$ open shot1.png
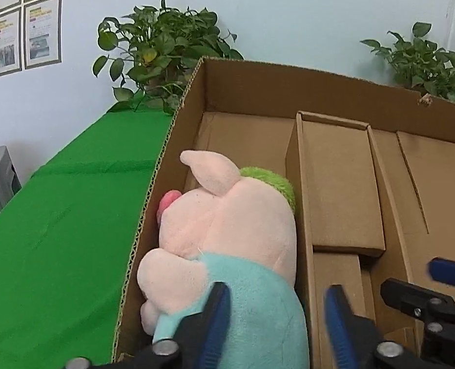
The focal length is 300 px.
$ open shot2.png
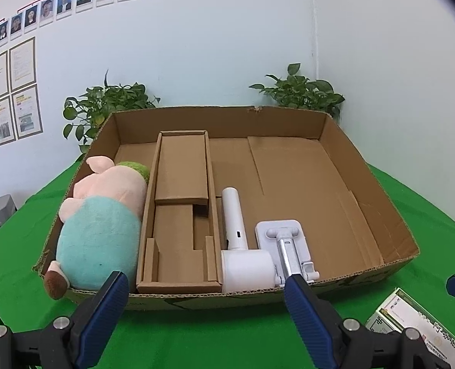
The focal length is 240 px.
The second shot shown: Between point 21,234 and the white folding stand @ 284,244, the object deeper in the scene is point 21,234.
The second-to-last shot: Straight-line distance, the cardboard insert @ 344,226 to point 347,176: 4.9 cm.
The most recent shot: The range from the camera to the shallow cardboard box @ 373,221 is 30.6 cm.
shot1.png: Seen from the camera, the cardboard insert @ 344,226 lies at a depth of 22.2 cm.
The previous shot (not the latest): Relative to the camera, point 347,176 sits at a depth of 24.8 cm.
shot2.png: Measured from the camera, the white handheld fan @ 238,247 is 24.5 cm away.
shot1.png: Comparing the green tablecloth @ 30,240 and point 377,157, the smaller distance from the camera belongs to point 377,157.
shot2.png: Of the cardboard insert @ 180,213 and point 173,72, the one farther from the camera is point 173,72.
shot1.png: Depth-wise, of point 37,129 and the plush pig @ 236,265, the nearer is the plush pig @ 236,265.
